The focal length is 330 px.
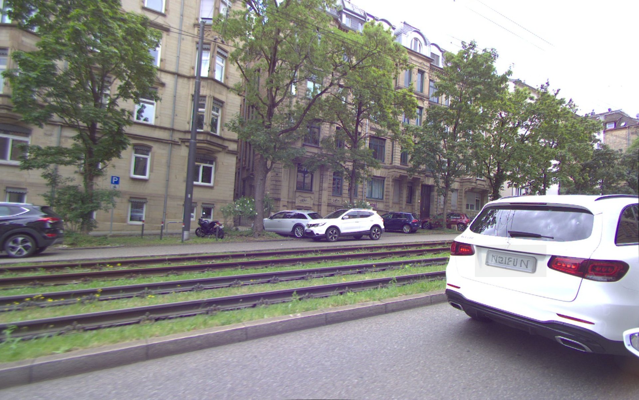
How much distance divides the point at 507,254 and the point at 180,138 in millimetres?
21730

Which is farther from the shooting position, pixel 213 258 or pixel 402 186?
pixel 402 186

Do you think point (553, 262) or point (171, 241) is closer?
point (553, 262)

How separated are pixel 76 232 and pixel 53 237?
0.58 metres

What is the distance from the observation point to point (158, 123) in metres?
20.5

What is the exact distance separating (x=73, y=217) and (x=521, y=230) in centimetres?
1259

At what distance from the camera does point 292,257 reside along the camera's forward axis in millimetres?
8543

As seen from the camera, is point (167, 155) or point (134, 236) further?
point (167, 155)

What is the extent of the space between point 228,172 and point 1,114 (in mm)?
11715

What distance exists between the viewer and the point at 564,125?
24384mm

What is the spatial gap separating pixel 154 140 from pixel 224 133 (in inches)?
172

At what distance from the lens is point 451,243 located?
2889mm

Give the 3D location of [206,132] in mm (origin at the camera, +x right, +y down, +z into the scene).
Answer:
(-7484, -4326, 21236)

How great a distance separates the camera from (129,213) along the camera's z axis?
787 inches

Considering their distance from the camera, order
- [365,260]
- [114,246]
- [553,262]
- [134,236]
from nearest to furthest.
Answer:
[553,262], [365,260], [114,246], [134,236]

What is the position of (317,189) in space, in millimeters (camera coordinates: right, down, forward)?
(-388, -989, 26127)

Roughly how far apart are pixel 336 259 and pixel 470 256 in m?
6.03

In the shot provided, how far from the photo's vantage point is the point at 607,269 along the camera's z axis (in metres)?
2.61

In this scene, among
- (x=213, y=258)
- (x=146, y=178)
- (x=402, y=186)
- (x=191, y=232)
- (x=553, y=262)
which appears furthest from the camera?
(x=402, y=186)

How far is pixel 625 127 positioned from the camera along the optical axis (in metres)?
60.2

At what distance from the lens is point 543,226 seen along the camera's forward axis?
2614 mm

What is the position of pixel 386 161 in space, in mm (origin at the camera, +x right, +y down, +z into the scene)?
(5883, -3616, 29856)

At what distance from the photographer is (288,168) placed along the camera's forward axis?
81.2 feet
